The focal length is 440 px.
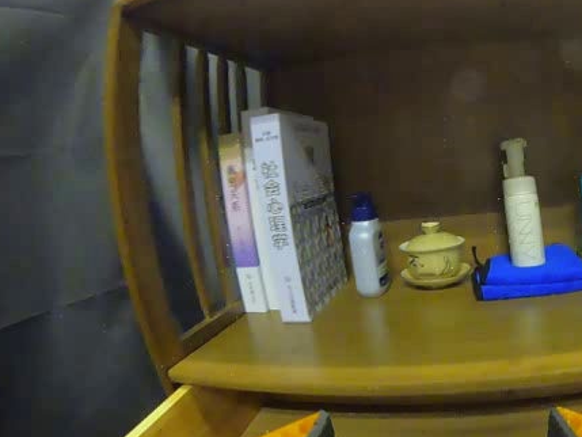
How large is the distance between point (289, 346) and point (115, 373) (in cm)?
71.8

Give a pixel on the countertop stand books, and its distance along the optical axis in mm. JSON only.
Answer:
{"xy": [286, 213], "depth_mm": 464}

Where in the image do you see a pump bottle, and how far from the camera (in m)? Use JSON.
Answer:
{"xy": [522, 206], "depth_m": 0.484}

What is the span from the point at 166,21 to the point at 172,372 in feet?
1.26

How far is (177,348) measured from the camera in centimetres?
41.0

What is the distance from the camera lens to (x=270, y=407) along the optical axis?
48.0 cm

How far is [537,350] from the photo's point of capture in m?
0.30

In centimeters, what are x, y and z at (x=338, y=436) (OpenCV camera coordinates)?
(3.3, 25.3, 40.3)

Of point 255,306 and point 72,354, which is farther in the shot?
point 72,354

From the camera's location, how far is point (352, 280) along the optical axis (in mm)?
617

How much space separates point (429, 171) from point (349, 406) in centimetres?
37.7

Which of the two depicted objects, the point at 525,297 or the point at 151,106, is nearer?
the point at 525,297

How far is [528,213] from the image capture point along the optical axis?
482 millimetres

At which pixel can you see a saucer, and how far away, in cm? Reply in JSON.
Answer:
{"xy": [437, 282], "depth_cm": 50.3}

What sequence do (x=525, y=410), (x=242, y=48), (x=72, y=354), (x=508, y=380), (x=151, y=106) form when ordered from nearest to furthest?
(x=508, y=380)
(x=525, y=410)
(x=242, y=48)
(x=72, y=354)
(x=151, y=106)

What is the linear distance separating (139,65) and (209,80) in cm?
13.4

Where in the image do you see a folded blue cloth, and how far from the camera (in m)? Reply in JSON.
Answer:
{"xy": [537, 274], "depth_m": 0.425}

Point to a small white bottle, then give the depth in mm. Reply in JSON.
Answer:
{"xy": [368, 246], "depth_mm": 520}

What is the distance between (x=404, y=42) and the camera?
0.55 m

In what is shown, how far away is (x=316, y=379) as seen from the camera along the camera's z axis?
1.111 feet

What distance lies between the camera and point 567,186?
53.2 cm

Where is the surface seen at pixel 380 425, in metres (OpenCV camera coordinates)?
(0.078, 0.245, 0.407)
